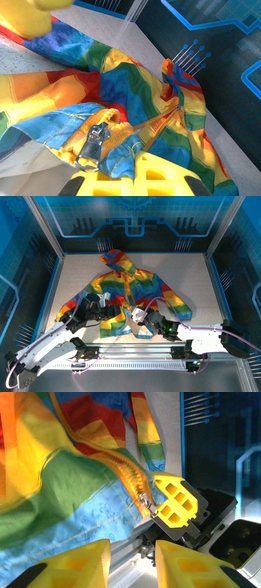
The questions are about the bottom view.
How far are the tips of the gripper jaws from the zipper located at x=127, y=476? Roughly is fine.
about 6 centimetres
